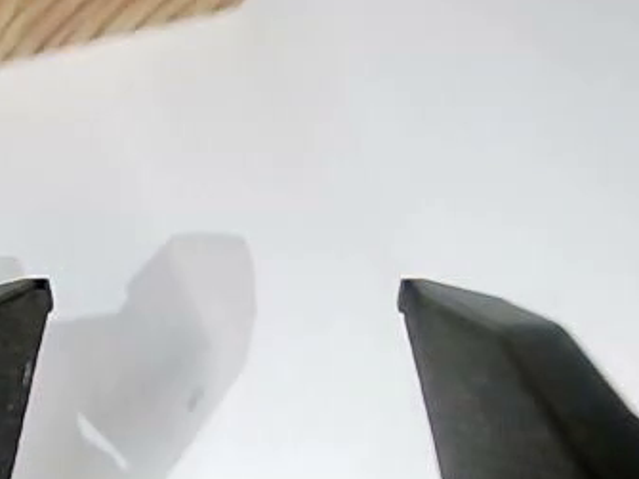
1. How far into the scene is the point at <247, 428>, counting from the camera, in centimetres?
around 13.1 cm
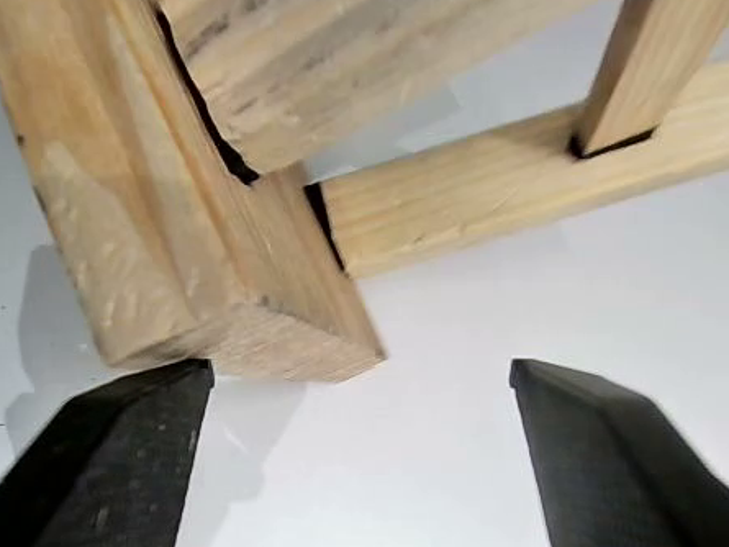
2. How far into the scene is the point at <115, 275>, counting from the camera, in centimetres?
around 8.8 cm
